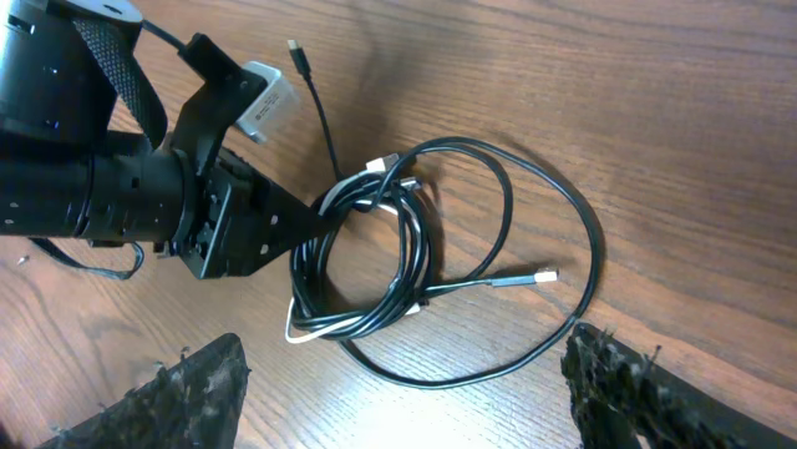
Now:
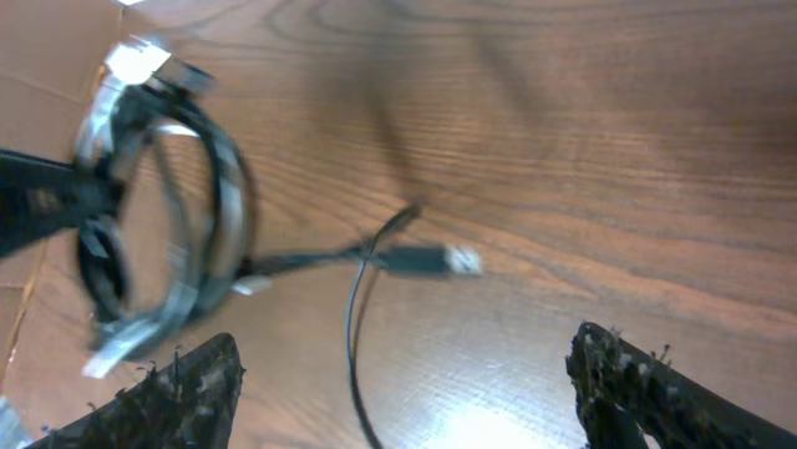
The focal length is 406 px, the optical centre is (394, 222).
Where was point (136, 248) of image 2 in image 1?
hidden
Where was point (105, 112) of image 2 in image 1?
moved
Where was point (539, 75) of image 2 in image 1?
[582, 90]
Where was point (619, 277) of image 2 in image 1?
[636, 329]
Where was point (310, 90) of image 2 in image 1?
[317, 55]
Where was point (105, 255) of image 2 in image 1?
moved
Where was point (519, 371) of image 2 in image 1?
[509, 410]
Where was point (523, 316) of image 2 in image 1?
[522, 351]
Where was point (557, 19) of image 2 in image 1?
[611, 32]
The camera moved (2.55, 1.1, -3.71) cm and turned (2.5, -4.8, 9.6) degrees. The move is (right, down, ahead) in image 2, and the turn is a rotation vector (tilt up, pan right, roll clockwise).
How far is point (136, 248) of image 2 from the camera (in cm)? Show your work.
In image 1: hidden, so can't triangulate
Estimated depth ≈ 59.5 cm
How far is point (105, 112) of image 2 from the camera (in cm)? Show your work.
In image 1: it moved, so can't triangulate
Estimated depth ≈ 20.0 cm
